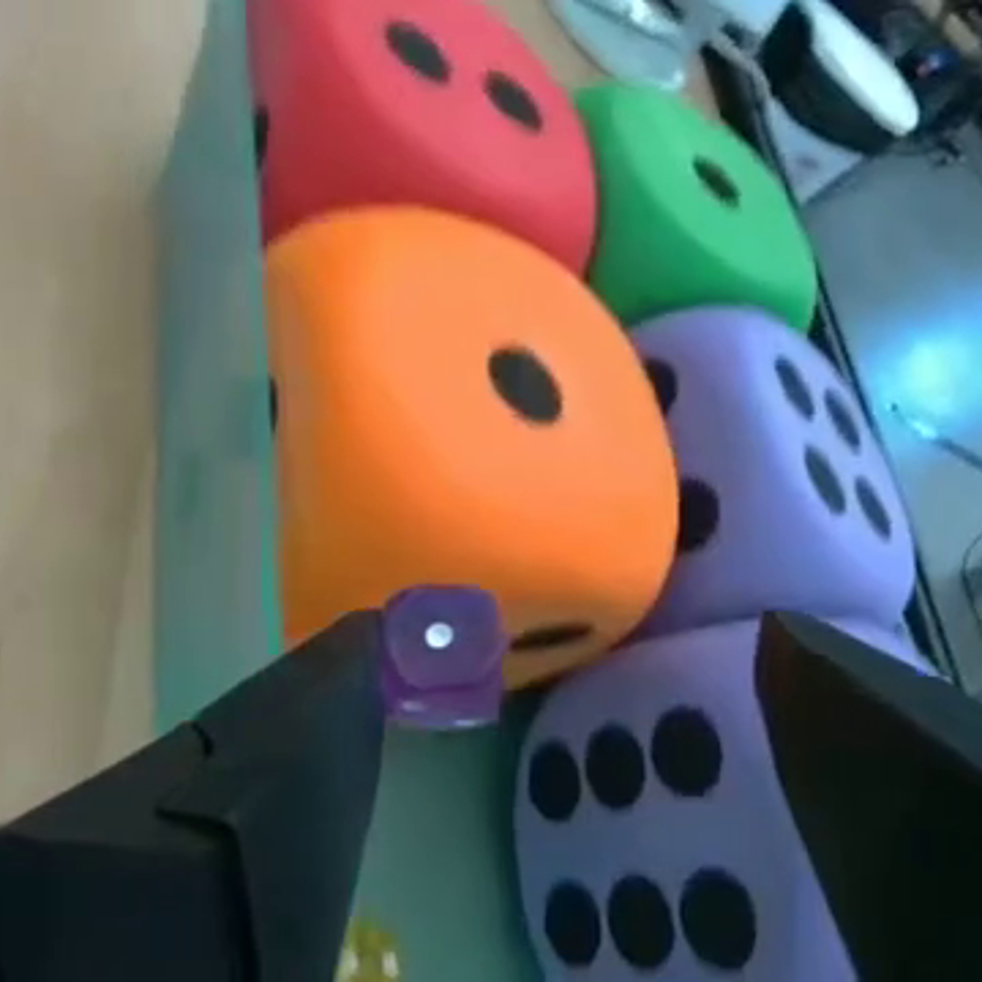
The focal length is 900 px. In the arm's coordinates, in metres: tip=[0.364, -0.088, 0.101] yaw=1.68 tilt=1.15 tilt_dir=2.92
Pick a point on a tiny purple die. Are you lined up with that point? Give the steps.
Tiny purple die: at (437, 658)
Going straight down, the gripper lands at: (242, 859)
Gap right in the image: about -0.015 m (measured in the arm's xy plane; from this camera angle, the point appears right of the landing spot)
Gap up in the image: about -0.003 m
Image right, in the arm's axes = (cos(yaw), sin(yaw)) = (cos(1.68), sin(1.68)) = (-0.109, 0.994)
Image up, in the arm's axes = (-sin(yaw), cos(yaw)) = (-0.994, -0.109)
Move = gap right * image right + gap up * image up = -0.015 * (-0.109, 0.994) + (-0.003) * (-0.994, -0.109) = (0.005, -0.015) m
Goal = tip + move = (0.364, -0.088) + (0.005, -0.015) = (0.369, -0.103) m
Length of the move = sqrt(0.005^2 + (-0.015)^2) = 0.016 m
Lined up (within 0.02 m)? 0.016 < 0.02, so yes
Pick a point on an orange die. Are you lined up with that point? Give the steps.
Orange die: at (467, 410)
Going straight down, the gripper lands at: (242, 859)
Gap right in the image: about -0.003 m
Gap up in the image: about 0.054 m
Image right, in the arm's axes = (cos(yaw), sin(yaw)) = (cos(1.68), sin(1.68)) = (-0.109, 0.994)
Image up, in the arm's axes = (-sin(yaw), cos(yaw)) = (-0.994, -0.109)
Move = gap right * image right + gap up * image up = -0.003 * (-0.109, 0.994) + 0.054 * (-0.994, -0.109) = (-0.053, -0.009) m
Goal = tip + move = (0.364, -0.088) + (-0.053, -0.009) = (0.311, -0.097) m
Length of the move = sqrt((-0.053)^2 + (-0.009)^2) = 0.054 m
Lined up (within 0.02 m)? 0.054 >= 0.02, so no
